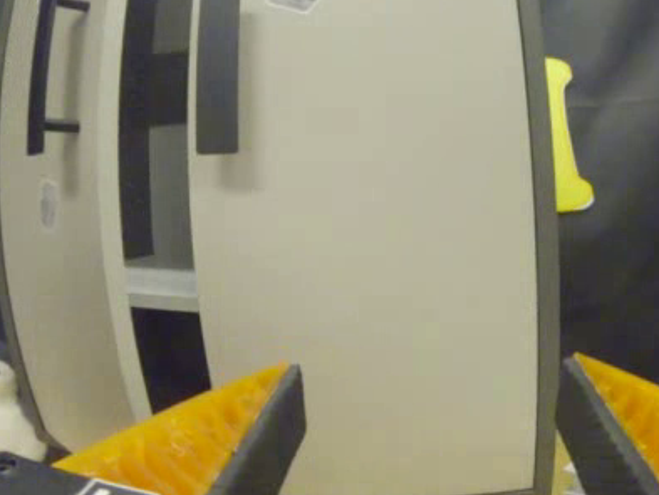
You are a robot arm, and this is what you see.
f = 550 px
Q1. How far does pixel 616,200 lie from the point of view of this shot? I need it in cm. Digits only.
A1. 80.1

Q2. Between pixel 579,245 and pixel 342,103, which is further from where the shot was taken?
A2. pixel 579,245

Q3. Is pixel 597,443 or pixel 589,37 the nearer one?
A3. pixel 597,443

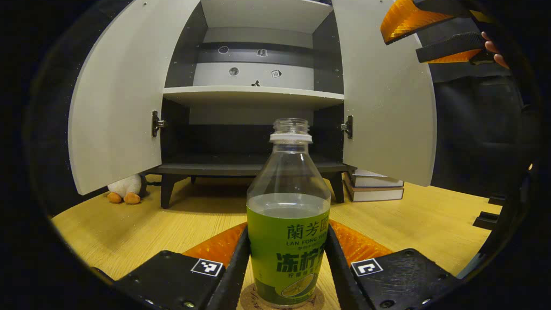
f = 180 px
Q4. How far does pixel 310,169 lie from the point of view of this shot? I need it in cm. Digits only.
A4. 11.2

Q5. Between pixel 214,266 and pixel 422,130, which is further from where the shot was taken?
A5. pixel 422,130

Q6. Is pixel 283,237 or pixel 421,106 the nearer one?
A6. pixel 283,237

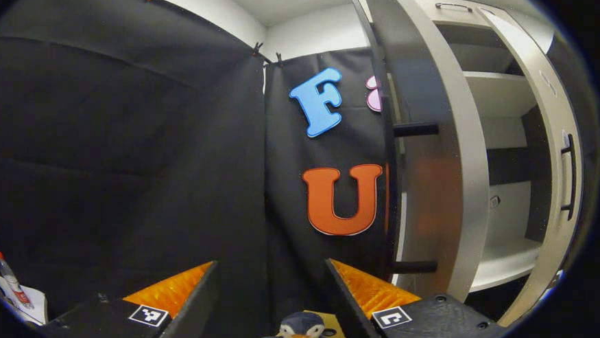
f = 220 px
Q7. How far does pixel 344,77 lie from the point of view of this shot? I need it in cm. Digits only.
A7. 105.9

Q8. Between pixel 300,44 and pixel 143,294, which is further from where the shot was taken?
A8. pixel 300,44

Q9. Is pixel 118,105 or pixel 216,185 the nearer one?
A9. pixel 118,105

